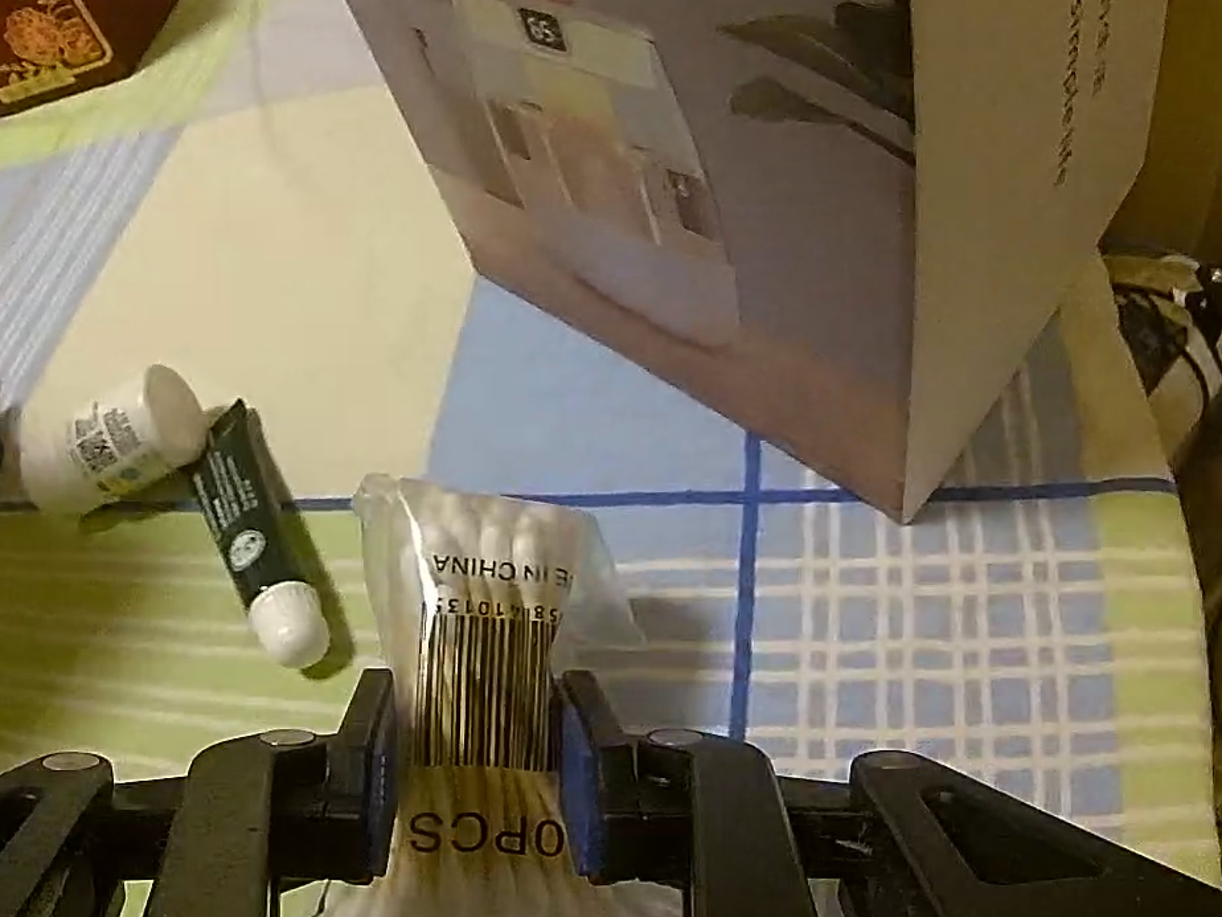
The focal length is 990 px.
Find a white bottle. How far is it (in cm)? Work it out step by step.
Location: (138, 434)
Edges: (94, 400), (132, 496)
Span in pixels = √((132 − 94)² + (496 − 400)²) = 103 px
Real span ≈ 2.7 cm
Depth = focal length × real span / span in pixels = 990 × 2.7 / 103 = 26.0 cm
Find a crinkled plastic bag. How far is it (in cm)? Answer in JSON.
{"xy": [483, 590], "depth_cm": 12.7}
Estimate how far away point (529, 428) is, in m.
0.233
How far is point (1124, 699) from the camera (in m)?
0.153
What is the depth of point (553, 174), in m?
0.189
